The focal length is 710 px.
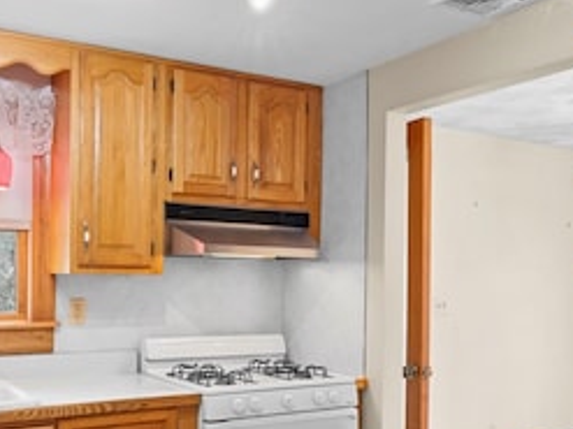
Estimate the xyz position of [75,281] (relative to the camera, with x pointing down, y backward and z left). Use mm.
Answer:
(305, -3085, 956)

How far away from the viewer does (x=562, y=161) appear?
530 cm

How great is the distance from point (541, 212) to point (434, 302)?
1.16 m

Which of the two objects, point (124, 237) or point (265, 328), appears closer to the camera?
point (124, 237)

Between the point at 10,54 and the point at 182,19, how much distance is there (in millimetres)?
696

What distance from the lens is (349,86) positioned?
351 centimetres

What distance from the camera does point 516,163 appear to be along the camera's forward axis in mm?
5055

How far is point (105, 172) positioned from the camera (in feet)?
9.52

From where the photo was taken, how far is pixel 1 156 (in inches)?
115

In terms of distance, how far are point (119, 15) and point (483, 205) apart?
9.95 ft

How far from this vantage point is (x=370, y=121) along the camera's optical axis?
3.37 m

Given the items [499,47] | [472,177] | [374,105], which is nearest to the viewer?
[499,47]

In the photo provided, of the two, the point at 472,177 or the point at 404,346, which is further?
the point at 472,177

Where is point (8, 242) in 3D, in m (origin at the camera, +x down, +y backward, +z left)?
(0.12, -3.00, 1.23)

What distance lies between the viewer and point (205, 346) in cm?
336

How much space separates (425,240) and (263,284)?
0.88 m

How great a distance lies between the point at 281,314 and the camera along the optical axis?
3755 millimetres

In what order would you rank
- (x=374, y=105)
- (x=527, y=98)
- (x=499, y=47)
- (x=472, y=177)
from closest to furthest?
(x=499, y=47), (x=374, y=105), (x=527, y=98), (x=472, y=177)

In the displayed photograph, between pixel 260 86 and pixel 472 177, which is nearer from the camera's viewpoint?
pixel 260 86

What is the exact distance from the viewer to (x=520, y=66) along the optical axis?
8.98 feet

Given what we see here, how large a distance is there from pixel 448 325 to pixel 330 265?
1.47 meters

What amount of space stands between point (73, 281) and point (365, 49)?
1.61 metres

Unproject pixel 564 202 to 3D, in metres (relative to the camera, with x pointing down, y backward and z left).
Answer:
(-0.06, -5.33, -1.94)
